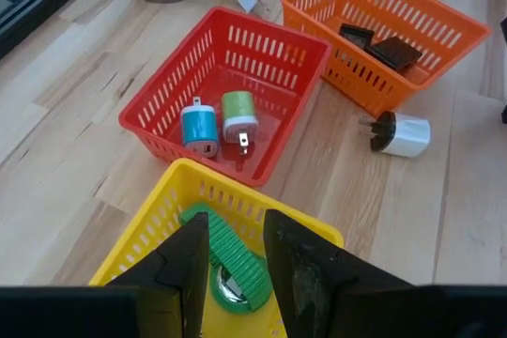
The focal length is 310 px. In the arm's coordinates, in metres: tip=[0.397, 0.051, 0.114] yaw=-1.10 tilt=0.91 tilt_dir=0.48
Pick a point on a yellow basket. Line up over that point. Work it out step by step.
Yellow basket: at (155, 225)
Spot straight below the gripper: (229, 289)
Error right in the image ≈ -0.048 m
Error up in the image ≈ 0.034 m
Image right, in the arm's axes = (cos(yaw), sin(yaw)) = (cos(-1.10), sin(-1.10)) = (0.454, -0.891)
Image up, in the arm's axes = (-sin(yaw), cos(yaw)) = (0.891, 0.454)
Move = error right × image right + error up × image up = -0.048 × (0.454, -0.891) + 0.034 × (0.891, 0.454) = (0.009, 0.058) m
New position = tip + move = (0.397, 0.051) + (0.009, 0.058) = (0.406, 0.109) m
Distance to move = √(0.009² + 0.058²) = 0.059 m
Lined up already (within 0.02 m)? 0.059 ≥ 0.02, so no
